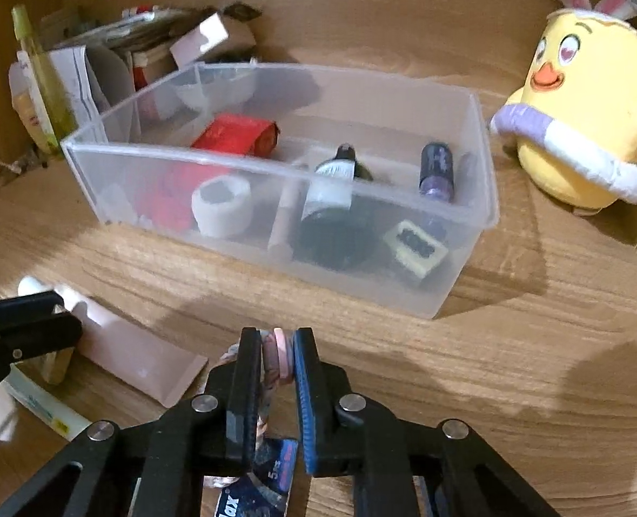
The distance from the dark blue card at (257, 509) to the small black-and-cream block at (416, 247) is 12.4 cm.
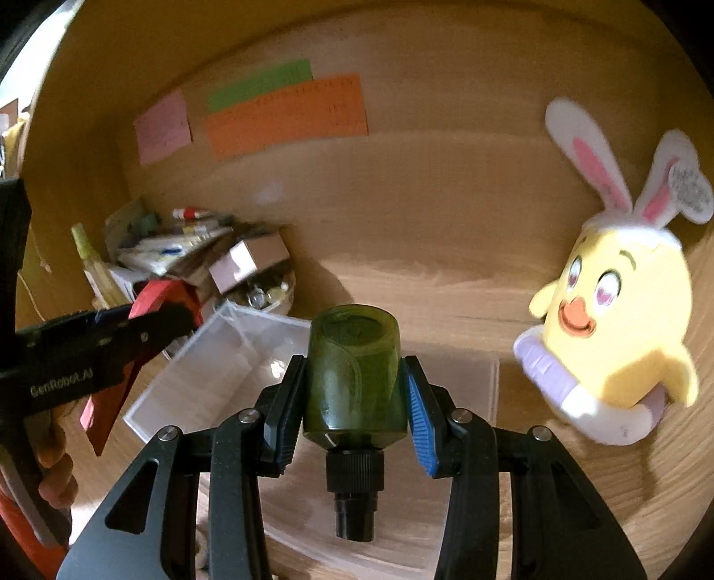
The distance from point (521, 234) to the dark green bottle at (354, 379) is 24.1 cm.
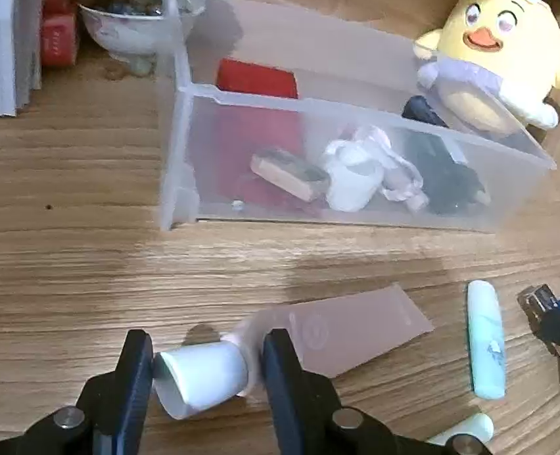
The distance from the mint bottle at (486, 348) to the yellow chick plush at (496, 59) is 31.0 cm.
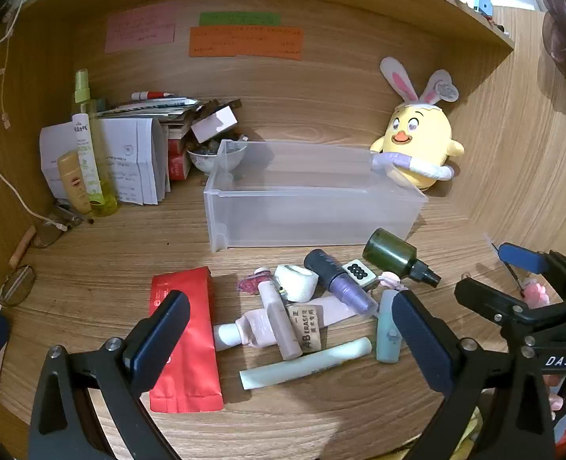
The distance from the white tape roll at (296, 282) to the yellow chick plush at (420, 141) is 35.2 cm.
